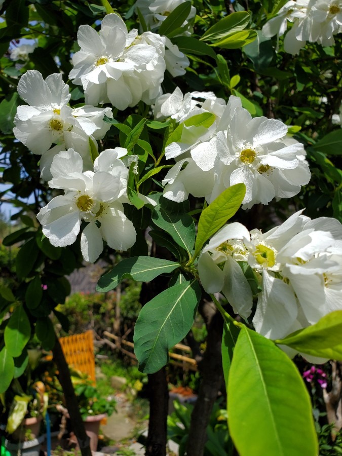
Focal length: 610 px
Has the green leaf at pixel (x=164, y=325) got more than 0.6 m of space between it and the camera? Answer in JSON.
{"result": false}

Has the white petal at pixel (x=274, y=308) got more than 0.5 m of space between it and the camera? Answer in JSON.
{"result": false}

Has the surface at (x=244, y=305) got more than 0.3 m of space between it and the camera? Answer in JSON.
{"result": true}

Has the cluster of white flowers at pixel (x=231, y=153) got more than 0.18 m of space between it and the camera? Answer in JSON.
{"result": true}

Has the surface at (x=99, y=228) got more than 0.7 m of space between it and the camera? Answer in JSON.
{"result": false}

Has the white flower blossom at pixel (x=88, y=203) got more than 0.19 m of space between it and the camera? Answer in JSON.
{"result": true}

